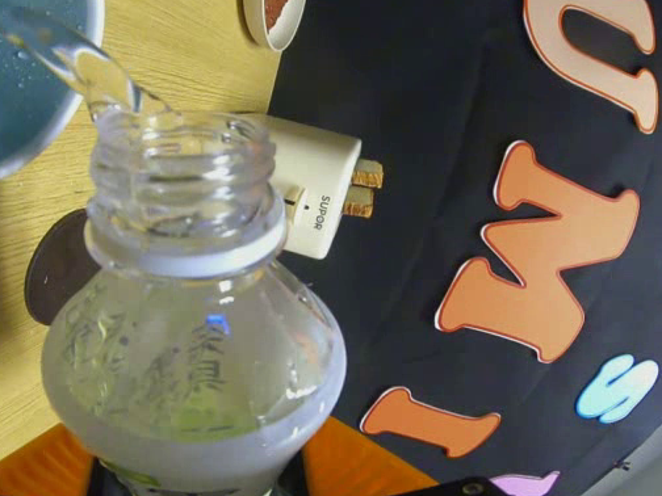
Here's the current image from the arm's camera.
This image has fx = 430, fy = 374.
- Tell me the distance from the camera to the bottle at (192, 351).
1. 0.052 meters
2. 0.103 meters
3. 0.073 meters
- 3.
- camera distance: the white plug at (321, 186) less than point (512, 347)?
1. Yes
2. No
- 1.
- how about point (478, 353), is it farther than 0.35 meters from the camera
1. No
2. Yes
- 2.
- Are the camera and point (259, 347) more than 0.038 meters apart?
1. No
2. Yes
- 2.
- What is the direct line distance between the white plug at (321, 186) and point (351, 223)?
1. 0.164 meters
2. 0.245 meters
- 2.
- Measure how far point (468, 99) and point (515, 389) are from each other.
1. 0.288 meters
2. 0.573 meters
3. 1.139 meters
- 2.
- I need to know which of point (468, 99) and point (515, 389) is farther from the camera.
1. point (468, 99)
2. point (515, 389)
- 2.
